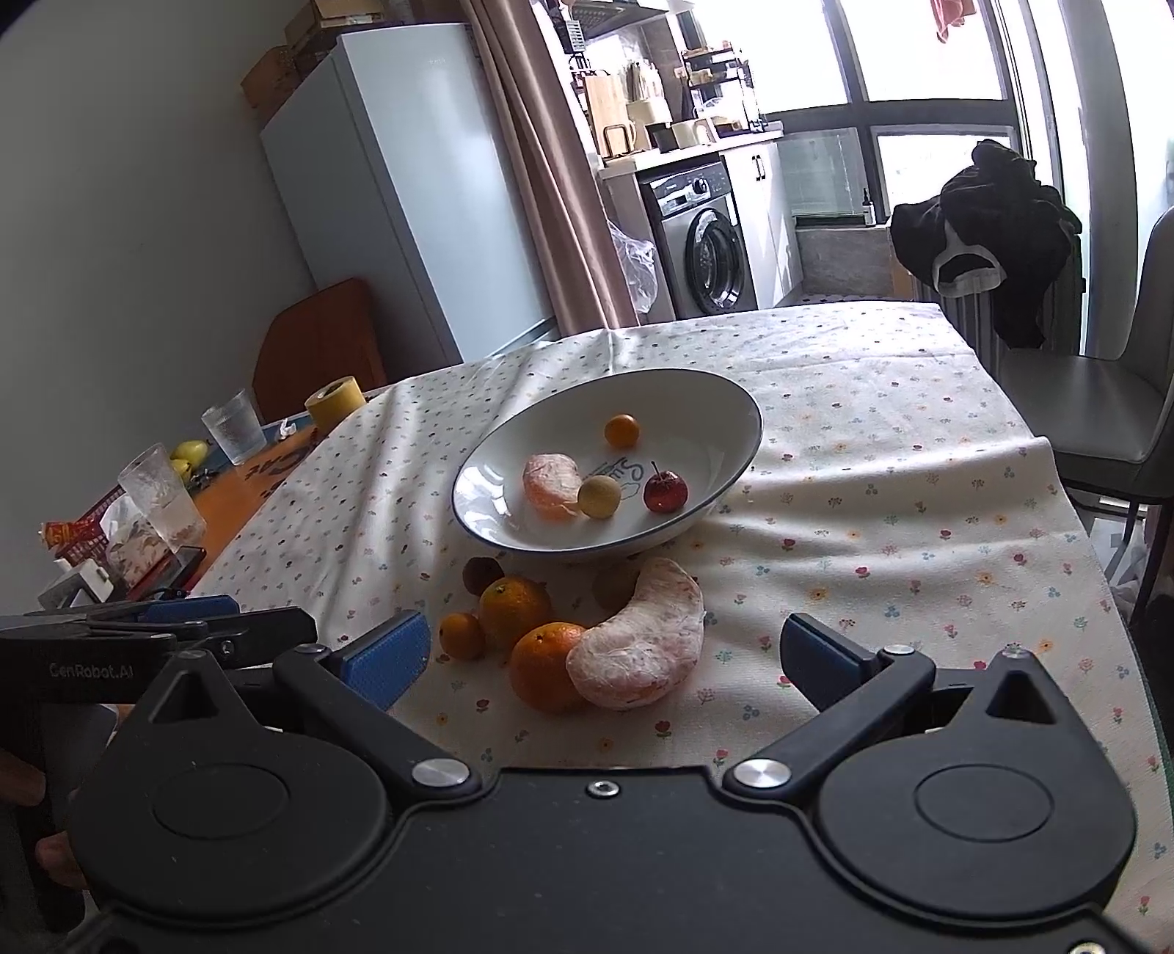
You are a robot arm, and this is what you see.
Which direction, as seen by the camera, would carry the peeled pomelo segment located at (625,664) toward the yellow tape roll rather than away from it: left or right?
left

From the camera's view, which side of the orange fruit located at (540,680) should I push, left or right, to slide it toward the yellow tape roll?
right

